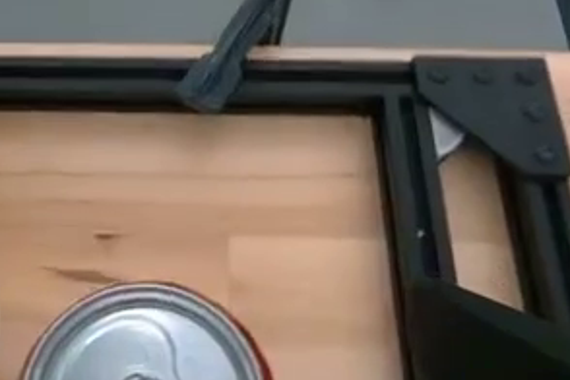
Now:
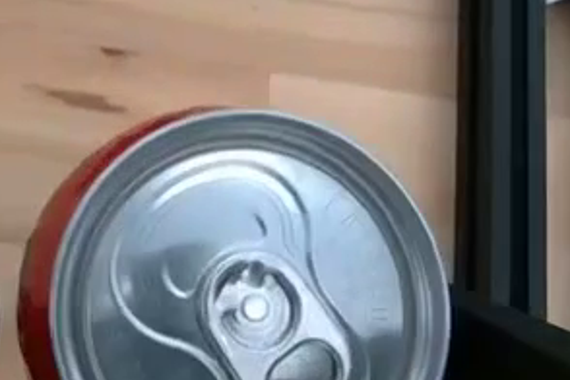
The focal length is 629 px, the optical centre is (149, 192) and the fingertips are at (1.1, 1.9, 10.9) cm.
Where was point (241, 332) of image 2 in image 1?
out of view
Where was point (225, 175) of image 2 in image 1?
[122, 326]
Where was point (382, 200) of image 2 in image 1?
[225, 329]
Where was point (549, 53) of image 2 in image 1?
[452, 193]
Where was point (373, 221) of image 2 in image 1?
[216, 343]
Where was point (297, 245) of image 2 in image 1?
[167, 362]
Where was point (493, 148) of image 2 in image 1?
[415, 274]
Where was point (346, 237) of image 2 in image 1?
[198, 354]
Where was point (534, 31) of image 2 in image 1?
[429, 179]
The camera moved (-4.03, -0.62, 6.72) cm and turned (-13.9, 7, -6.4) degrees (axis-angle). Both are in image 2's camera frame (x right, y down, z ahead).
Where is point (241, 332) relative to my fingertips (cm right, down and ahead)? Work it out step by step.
Same point in image 1: out of view, so can't triangulate
Depth by eye ≈ 8.6 cm
Right of the camera = (x - centre x) × depth / focal length = (241 - 149) × 8.6 / 629 = 1.3 cm
Down from the camera = (y - centre y) × depth / focal length = (332 - 192) × 8.6 / 629 = 1.9 cm
From the fingertips = (right, down, depth) - fingertips = (1.3, 1.9, 8.6) - (1.1, 1.9, 10.9) = (0.2, 0.0, -2.3) cm
Between the fingers? yes
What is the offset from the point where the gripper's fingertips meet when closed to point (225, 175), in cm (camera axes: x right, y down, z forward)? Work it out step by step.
Same point in image 1: (122, 326)
Lens distortion: small
With the camera's turn undone = (122, 326) rotated by (13.9, -7, 6.4) degrees = (39, 164)
Parallax in x = 39 - 225 = -186 px
Pixels from centre = 39 - 149 = -110 px
Depth = (focal length × move right - pixels from centre × move ahead) / parallax = (629 × (-4.03) - (-110) × 6.72) / (-186) = (-2534.87 - (-739.2)) / (-186) = -1795.67 / (-186) = 9.7 cm
Right of the camera = (x - centre x) × depth / focal length = (225 - 149) × 9.7 / 629 = 1.2 cm
Down from the camera = (y - centre y) × depth / focal length = (175 - 192) × 9.7 / 629 = -0.3 cm
From the fingertips = (right, down, depth) - fingertips = (1.2, -0.3, 9.7) - (1.1, 1.9, 10.9) = (0.1, -2.2, -1.2) cm
Between the fingers? no
